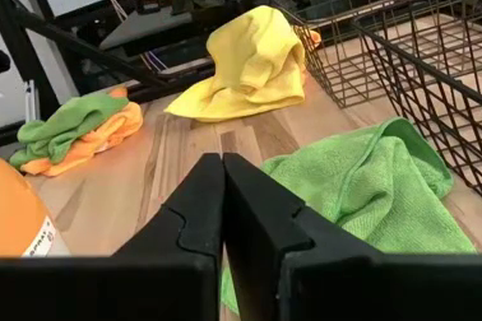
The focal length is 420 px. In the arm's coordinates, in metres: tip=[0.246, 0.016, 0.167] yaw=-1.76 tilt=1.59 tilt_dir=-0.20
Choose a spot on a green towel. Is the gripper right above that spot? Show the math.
Green towel: at (370, 176)
Where the gripper would land: below the image
Error right in the image ≈ 0.096 m
Error up in the image ≈ 0.192 m
Image right, in the arm's axes = (cos(yaw), sin(yaw)) = (cos(-1.76), sin(-1.76)) = (-0.188, -0.982)
Image up, in the arm's axes = (-sin(yaw), cos(yaw)) = (0.982, -0.188)
Move = error right × image right + error up × image up = 0.096 × (-0.188, -0.982) + 0.192 × (0.982, -0.188) = (0.170, -0.130) m
Goal = tip + move = (0.246, 0.016) + (0.170, -0.130) = (0.416, -0.114) m
Length of the move = √(0.170² + (-0.130)²) = 0.214 m
Lined up (within 0.02 m)? 0.214 ≥ 0.02, so no
